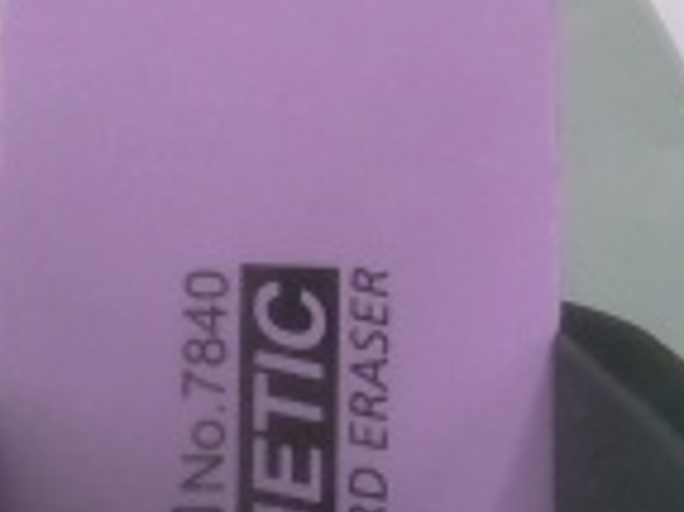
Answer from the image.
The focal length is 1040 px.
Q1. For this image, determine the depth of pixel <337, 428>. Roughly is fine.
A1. Around 8 cm.

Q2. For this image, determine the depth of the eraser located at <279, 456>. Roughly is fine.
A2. Around 8 cm.

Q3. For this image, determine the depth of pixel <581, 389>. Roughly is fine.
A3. Around 9 cm.

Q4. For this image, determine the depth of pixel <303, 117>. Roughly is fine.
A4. Around 9 cm.

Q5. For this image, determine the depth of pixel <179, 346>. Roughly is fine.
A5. Around 8 cm.

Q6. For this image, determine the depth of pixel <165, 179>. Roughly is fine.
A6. Around 8 cm.

